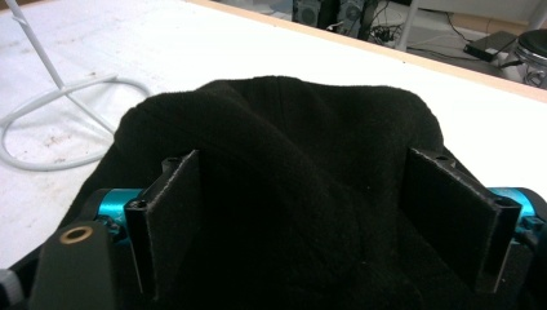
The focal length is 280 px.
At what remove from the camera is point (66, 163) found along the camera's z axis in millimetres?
233

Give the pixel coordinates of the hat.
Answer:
(284, 187)

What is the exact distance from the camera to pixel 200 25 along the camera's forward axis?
429 mm

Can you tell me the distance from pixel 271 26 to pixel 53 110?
29.9 centimetres

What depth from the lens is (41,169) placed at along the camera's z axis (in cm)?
23.0

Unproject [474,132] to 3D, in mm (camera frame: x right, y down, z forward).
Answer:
(187, -22, 258)

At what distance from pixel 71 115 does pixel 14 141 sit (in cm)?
5.0

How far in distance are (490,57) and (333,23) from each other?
876 millimetres

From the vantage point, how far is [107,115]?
0.280 metres

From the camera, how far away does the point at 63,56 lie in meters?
0.362

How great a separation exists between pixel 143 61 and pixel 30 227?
0.232m

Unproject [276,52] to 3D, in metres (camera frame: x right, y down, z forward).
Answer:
(0.005, -0.134, 0.362)

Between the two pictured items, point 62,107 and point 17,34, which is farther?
point 17,34

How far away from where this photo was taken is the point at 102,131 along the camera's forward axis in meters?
0.266

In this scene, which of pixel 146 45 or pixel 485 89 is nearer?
pixel 485 89

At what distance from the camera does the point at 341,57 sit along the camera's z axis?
0.350 m

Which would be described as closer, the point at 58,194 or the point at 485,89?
the point at 58,194

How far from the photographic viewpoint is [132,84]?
31.9 centimetres
